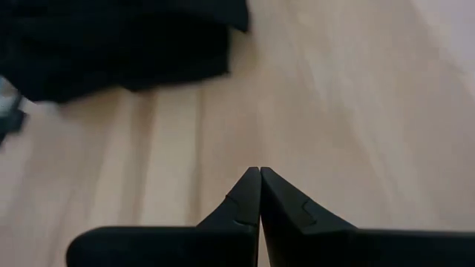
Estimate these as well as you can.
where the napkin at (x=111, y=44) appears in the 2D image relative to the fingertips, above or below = above
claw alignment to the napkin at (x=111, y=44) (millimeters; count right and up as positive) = (-126, 57)
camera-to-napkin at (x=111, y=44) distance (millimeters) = 218
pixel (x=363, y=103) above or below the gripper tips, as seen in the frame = above
